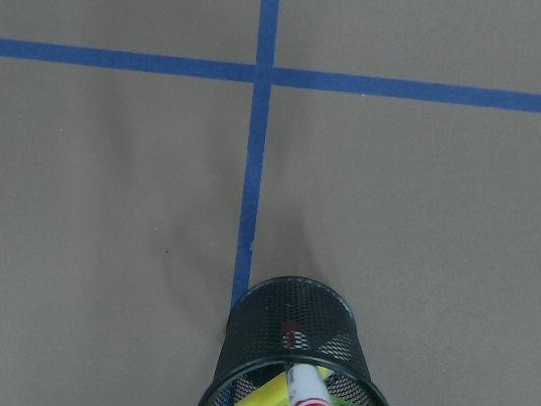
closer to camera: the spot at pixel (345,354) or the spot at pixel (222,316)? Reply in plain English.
The spot at pixel (345,354) is closest.

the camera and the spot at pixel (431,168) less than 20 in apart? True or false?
True.

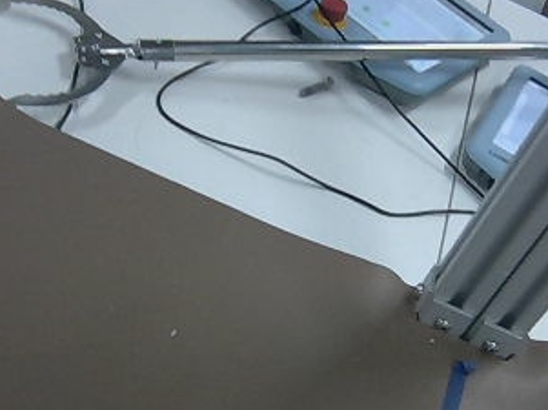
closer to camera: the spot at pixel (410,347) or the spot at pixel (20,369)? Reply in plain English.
The spot at pixel (20,369) is closest.

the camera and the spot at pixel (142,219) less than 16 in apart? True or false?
False.

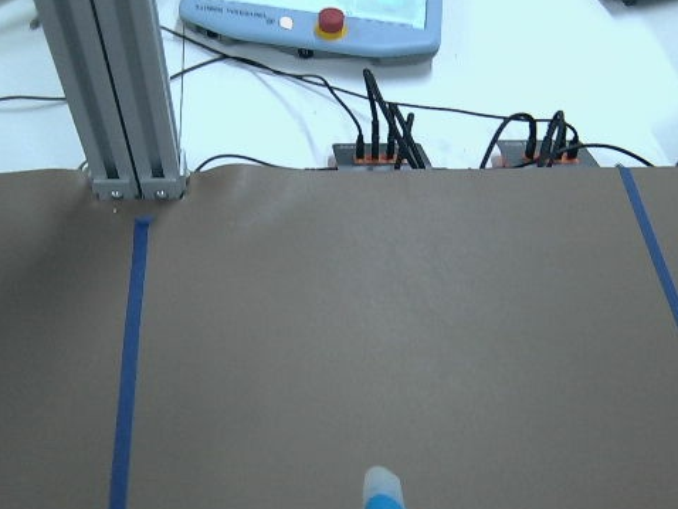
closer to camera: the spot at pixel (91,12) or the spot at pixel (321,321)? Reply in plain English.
The spot at pixel (91,12) is closest.

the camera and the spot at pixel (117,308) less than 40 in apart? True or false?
True.

